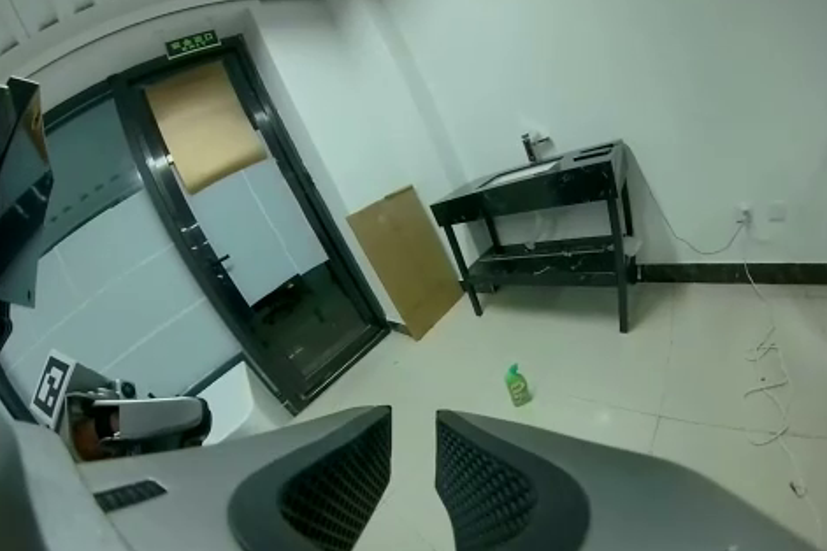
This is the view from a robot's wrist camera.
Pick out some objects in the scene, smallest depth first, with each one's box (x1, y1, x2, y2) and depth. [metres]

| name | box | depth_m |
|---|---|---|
| black metal table | [430, 140, 637, 333] | 0.837 |
| green spray bottle | [506, 363, 532, 407] | 1.025 |
| brown cardboard sheet | [146, 61, 267, 193] | 1.241 |
| black framed glass door | [112, 39, 386, 411] | 1.406 |
| brown cardboard sheet | [348, 186, 462, 340] | 1.784 |

